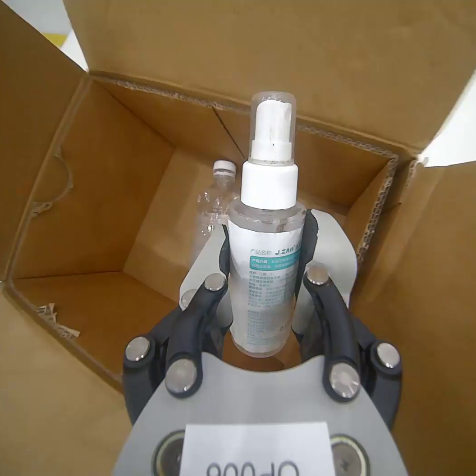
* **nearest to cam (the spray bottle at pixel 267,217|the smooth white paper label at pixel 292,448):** smooth white paper label
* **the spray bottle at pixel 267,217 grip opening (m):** 0.034
